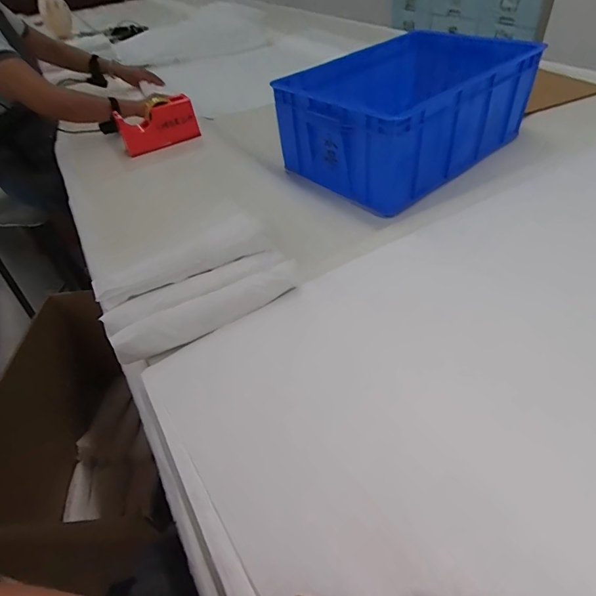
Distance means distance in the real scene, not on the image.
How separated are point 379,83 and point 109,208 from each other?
783 millimetres

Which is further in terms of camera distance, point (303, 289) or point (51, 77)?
point (51, 77)

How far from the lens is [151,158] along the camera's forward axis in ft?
3.46

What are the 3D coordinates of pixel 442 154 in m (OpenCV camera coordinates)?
(0.302, -0.299, 0.839)

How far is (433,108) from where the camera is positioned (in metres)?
0.73

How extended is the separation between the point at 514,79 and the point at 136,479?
4.635 feet

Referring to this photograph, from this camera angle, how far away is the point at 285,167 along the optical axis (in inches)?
39.63

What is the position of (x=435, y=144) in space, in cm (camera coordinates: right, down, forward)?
(27.3, -30.4, 79.9)

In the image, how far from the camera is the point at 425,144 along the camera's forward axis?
76.6 cm

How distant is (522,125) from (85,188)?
1.11 m

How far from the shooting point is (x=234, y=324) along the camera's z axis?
57.8 centimetres

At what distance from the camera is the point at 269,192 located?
3.112 feet

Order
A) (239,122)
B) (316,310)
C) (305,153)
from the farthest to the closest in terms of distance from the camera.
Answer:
(239,122) > (305,153) > (316,310)

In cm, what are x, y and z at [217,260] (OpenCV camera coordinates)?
(-12.9, -6.0, 64.7)

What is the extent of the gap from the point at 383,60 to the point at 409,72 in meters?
0.11

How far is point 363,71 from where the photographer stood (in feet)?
3.31

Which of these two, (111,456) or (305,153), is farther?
(111,456)

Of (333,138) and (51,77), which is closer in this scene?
(333,138)

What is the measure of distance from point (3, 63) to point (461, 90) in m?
0.97

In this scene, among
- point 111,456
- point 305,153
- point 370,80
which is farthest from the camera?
point 111,456

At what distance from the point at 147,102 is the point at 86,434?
3.039ft

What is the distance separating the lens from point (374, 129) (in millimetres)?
731

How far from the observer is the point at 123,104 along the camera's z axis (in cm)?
116.0
